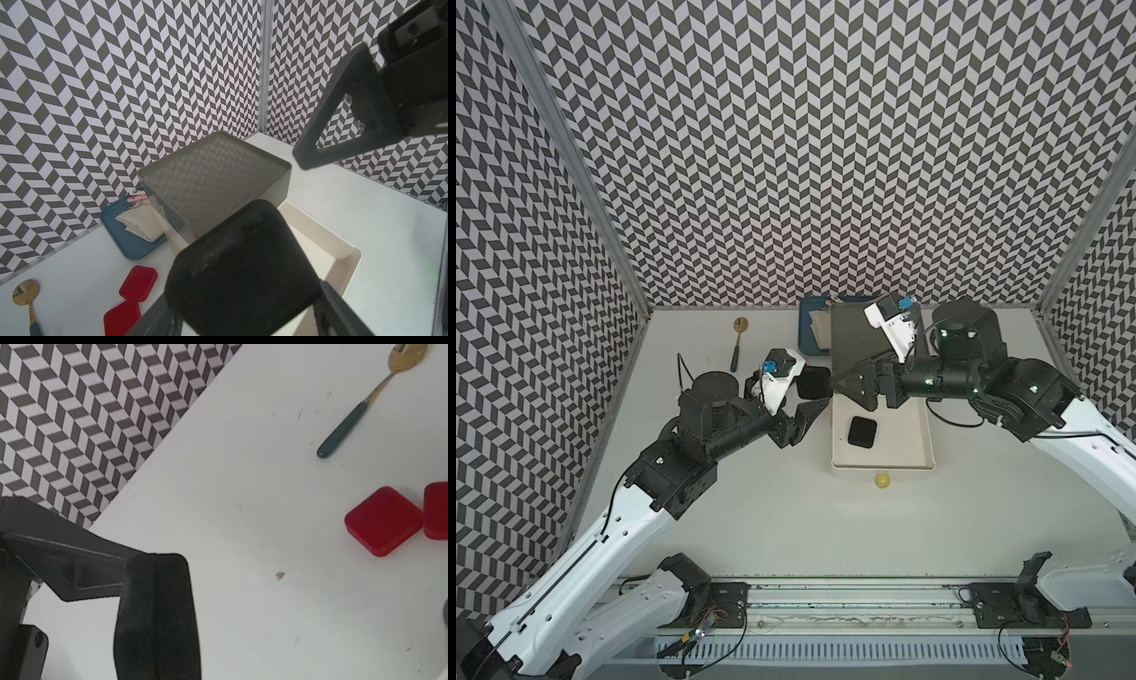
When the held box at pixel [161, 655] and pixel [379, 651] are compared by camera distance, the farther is pixel [379, 651].
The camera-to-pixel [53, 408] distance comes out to 61.1 centimeters.
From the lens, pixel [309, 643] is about 47.1 centimeters away.
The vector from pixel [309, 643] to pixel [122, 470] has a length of 42.6 centimeters.
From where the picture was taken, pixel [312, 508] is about 55.0 centimeters away.
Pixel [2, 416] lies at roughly 55.7 centimeters from the camera.
